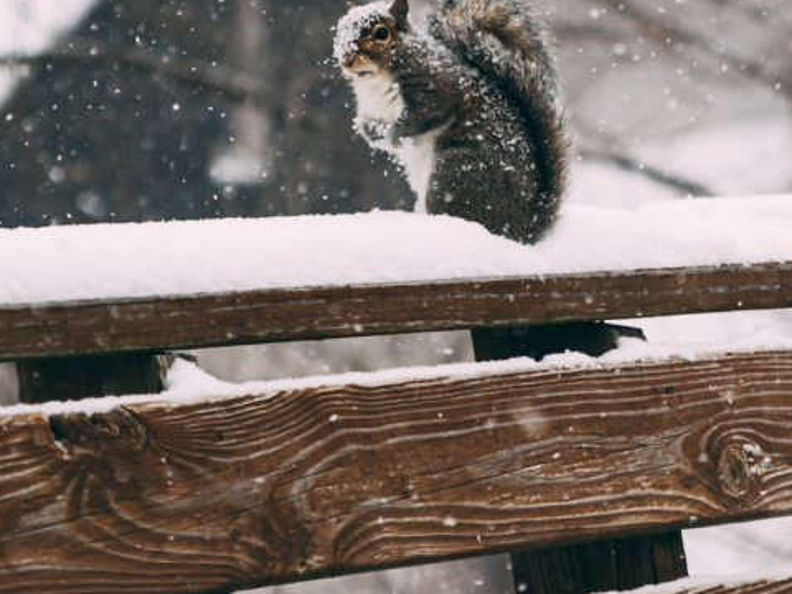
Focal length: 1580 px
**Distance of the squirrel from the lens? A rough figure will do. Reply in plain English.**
Around 117 cm.

